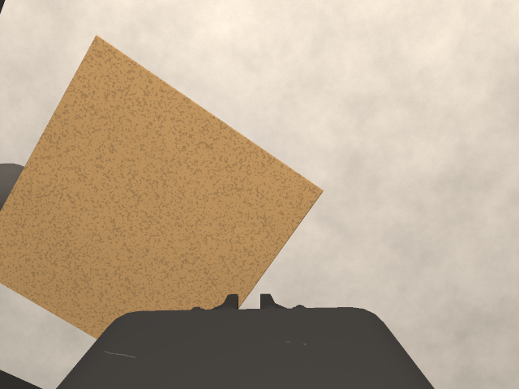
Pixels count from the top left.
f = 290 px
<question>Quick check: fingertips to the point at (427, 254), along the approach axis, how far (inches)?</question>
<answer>5.7 inches</answer>
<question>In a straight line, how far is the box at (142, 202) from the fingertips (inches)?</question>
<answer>4.6 inches</answer>
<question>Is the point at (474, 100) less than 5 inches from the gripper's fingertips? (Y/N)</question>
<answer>N</answer>
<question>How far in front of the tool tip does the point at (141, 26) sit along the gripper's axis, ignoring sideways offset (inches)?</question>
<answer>5.8 inches</answer>
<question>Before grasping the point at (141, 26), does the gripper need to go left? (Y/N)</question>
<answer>Y</answer>
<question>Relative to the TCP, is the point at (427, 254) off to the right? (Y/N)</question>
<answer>Y</answer>
